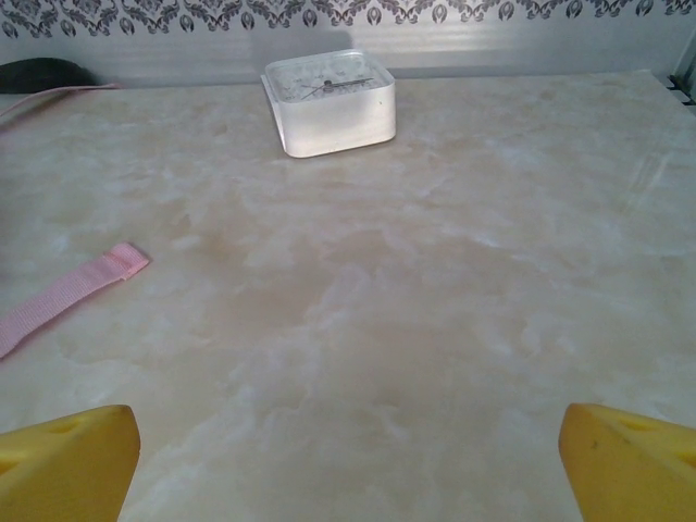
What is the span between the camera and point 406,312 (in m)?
0.21

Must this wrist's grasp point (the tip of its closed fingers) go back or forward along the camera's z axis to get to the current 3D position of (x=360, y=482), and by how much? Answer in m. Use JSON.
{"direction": "forward", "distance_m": 0.067}

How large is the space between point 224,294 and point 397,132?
188mm

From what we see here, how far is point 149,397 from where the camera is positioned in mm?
188

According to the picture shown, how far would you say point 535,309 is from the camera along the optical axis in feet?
0.69

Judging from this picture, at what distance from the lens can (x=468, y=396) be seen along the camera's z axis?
18.1 centimetres

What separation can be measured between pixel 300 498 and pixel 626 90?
400 millimetres

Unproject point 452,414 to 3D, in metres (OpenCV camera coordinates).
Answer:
(0.043, 0.061, 0.175)

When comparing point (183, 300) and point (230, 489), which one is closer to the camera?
point (230, 489)

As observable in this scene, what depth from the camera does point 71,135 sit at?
0.35 meters

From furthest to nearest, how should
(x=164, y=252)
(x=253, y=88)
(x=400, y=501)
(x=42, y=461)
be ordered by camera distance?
(x=253, y=88)
(x=164, y=252)
(x=400, y=501)
(x=42, y=461)

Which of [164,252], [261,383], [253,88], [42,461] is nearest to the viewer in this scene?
[42,461]

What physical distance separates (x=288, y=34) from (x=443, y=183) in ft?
0.79

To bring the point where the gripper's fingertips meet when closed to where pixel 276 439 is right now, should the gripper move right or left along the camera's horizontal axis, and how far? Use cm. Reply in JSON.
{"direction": "left", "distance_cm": 2.9}

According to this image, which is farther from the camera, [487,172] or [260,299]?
[487,172]

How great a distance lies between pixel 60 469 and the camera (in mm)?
69

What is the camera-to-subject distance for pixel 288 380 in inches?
7.49

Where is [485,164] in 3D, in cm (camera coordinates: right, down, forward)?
(9.5, -7.0, 29.5)

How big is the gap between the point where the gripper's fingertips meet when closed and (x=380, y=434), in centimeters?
8.6

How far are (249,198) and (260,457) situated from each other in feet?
0.55

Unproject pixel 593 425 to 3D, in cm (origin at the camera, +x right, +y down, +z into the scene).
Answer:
(4.8, 3.2, 8.3)

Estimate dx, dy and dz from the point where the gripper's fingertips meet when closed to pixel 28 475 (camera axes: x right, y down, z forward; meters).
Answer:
(-0.048, -0.004, -0.031)

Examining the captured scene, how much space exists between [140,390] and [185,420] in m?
0.03

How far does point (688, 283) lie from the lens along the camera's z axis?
8.51 inches

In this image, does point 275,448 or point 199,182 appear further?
point 199,182

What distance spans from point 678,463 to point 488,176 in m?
0.24

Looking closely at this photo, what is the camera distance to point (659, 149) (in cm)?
29.8
